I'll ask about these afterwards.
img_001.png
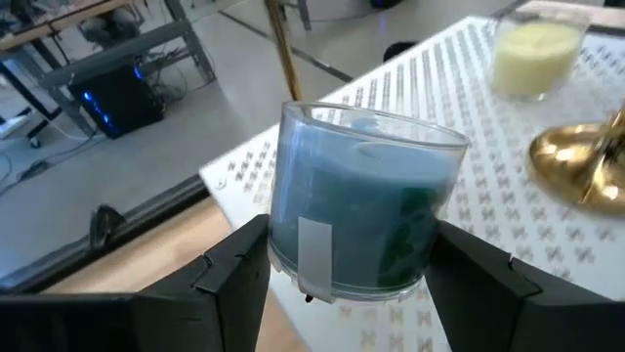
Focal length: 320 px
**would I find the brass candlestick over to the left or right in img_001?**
right

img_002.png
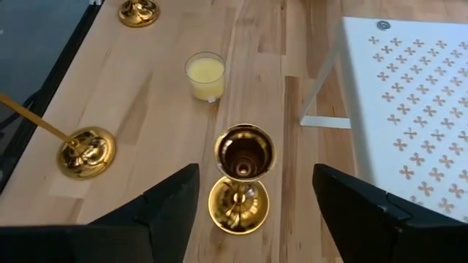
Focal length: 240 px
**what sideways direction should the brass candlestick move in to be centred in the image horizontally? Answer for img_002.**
right

